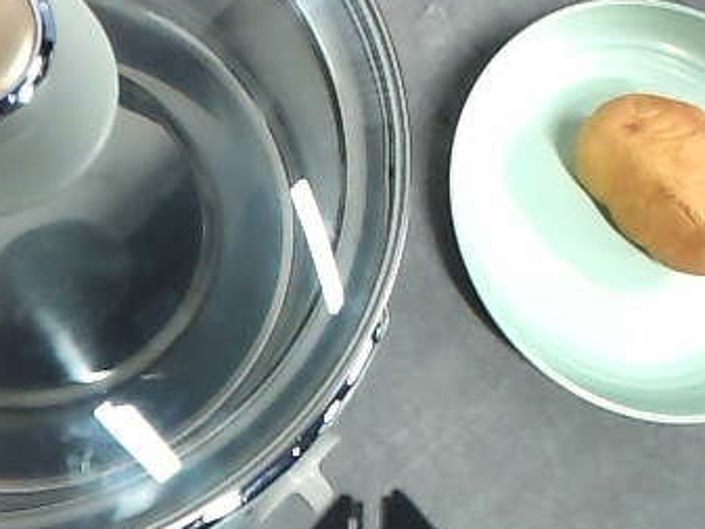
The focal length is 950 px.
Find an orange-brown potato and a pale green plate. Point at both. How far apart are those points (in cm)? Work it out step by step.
Orange-brown potato: pixel (672, 180), depth ~ 42.0 cm
Pale green plate: pixel (526, 254), depth ~ 44.8 cm
Difference in the image plane ~ 6.8 cm
Depth difference = 44.8 - 42.0 = 2.8 cm
Total distance = sqrt(difference in the image plane**2 + depth difference**2) = sqrt(6.8**2 + 2.8**2) = 7.4 cm
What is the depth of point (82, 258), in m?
0.376
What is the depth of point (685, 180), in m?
0.420
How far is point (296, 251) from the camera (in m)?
0.370
